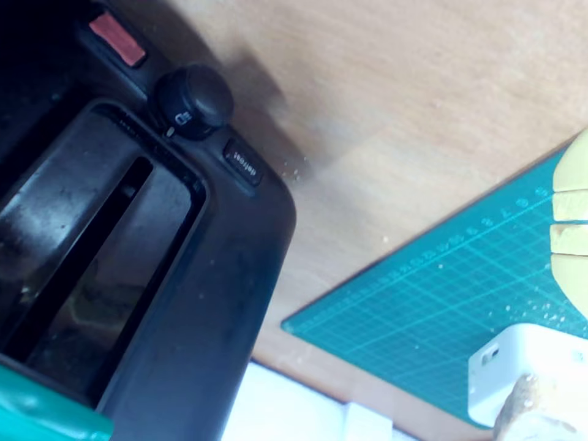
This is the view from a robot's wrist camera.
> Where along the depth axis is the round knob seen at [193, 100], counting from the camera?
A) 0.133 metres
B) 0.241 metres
B)
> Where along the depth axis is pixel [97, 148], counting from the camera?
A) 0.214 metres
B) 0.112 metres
A)
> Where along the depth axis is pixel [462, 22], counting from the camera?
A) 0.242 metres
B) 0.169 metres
A)
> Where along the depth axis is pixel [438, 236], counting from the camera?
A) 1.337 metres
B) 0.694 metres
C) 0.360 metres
C)
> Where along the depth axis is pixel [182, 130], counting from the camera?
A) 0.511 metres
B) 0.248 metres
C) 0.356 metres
B)
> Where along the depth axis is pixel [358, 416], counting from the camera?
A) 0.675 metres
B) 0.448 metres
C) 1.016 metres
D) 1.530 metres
A)
